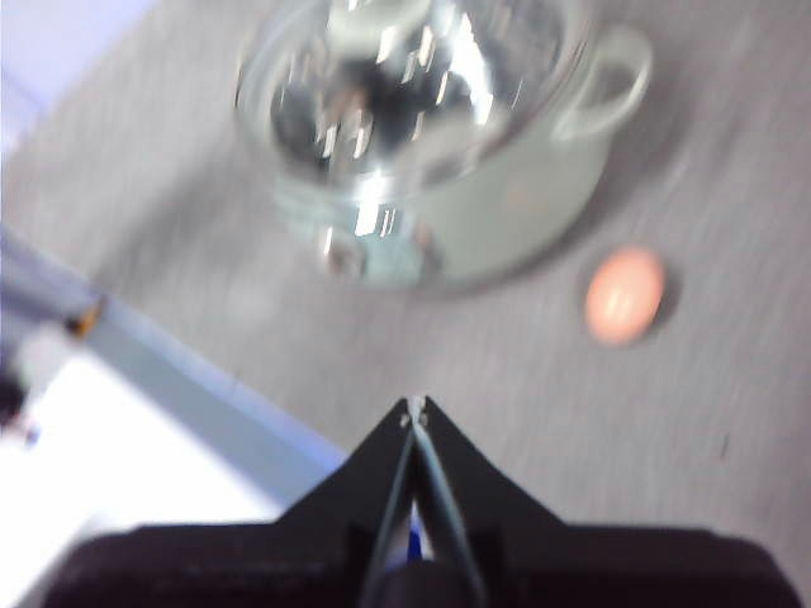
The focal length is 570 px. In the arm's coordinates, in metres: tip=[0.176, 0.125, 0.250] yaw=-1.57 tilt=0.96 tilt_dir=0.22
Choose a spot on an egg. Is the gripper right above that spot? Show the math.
Egg: pixel (625, 294)
Where the gripper would land: (532, 563)
Error right in the image ≈ 0.076 m
Error up in the image ≈ 0.141 m
Image right, in the arm's axes = (cos(yaw), sin(yaw)) = (cos(-1.57), sin(-1.57)) = (0.001, -1.000)
Image up, in the arm's axes = (-sin(yaw), cos(yaw)) = (1.000, 0.001)
Move = error right · image right + error up · image up = 0.076 · (0.001, -1.000) + 0.141 · (1.000, 0.001) = (0.141, -0.076) m
Target = tip + move = (0.176, 0.125) + (0.141, -0.076) = (0.317, 0.049) m
Length of the move = √(0.141² + (-0.076)²) = 0.160 m
Lined up (within 0.02 m)? 0.160 ≥ 0.02, so no
